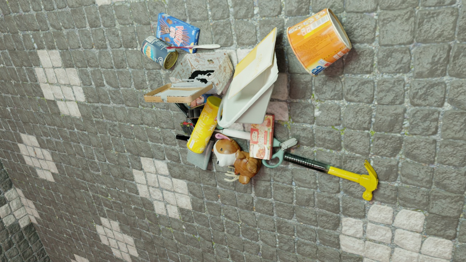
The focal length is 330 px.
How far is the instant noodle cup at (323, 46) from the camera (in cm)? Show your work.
Edges: (306, 18), (331, 64)
Actual span parallel to the image plane ≈ 13.4 cm
Span in pixels = √((331 - 306)² + (64 - 18)²) = 52 px
Distance from the camera = focal length · actual span / span in pixels = 330 · 13.4 / 52 = 85.0 cm
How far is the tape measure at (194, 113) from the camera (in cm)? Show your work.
Edges: (187, 113), (201, 113)
Actual span parallel to the image plane ≈ 5.1 cm
Span in pixels = 201 - 187 = 14 px
Distance from the camera = focal length · actual span / span in pixels = 330 · 5.1 / 14 = 120.2 cm
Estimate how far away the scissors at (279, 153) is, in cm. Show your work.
Edges: (266, 166), (296, 138)
Actual span parallel to the image plane ≈ 13.9 cm
Span in pixels = √((296 - 266)² + (166 - 138)²) = 41 px
Distance from the camera = focal length · actual span / span in pixels = 330 · 13.9 / 41 = 111.9 cm
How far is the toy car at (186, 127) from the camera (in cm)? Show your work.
Edges: (180, 126), (194, 126)
Actual span parallel to the image plane ≈ 5.3 cm
Span in pixels = 194 - 180 = 14 px
Distance from the camera = focal length · actual span / span in pixels = 330 · 5.3 / 14 = 124.9 cm
